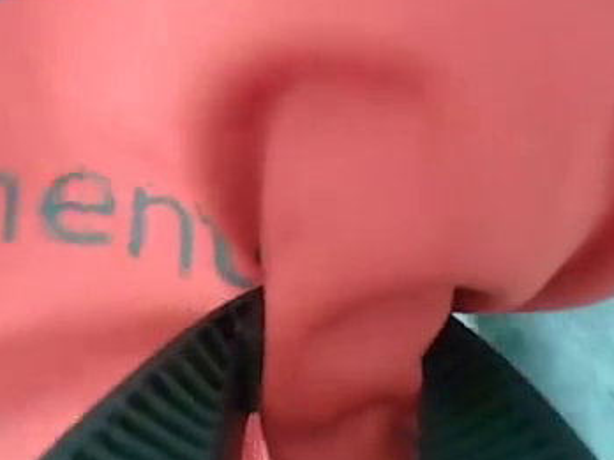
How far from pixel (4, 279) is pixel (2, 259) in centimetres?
0.3 centimeters
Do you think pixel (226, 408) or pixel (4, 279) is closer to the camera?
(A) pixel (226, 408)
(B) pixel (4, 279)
(A) pixel (226, 408)
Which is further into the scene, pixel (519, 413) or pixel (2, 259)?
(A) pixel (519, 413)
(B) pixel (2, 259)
(B) pixel (2, 259)
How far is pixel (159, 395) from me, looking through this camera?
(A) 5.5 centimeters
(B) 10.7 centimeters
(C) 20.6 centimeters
(B) 10.7 centimeters
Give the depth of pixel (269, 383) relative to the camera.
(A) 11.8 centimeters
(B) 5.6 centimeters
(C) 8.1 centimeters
(A) 11.8 centimeters
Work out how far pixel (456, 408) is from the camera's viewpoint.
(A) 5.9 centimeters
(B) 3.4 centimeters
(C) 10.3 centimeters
(C) 10.3 centimeters
